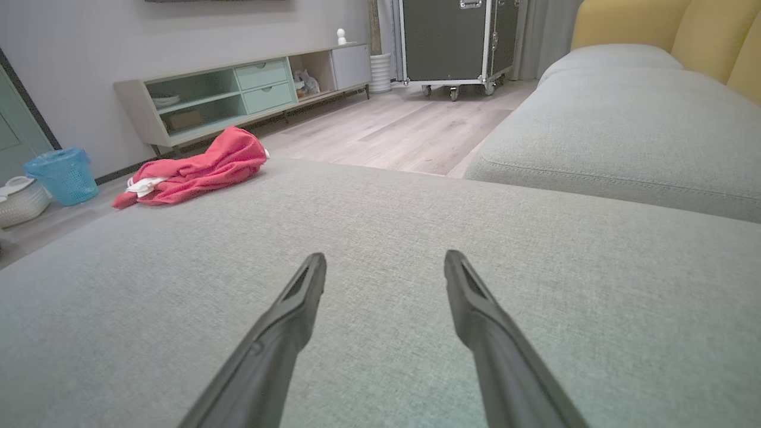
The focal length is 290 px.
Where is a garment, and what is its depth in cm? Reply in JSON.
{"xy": [210, 171], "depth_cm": 43.0}
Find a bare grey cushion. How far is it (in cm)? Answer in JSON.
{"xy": [622, 278], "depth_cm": 19.5}
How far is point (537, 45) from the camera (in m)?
2.836
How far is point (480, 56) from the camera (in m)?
2.197
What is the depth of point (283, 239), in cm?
28.3
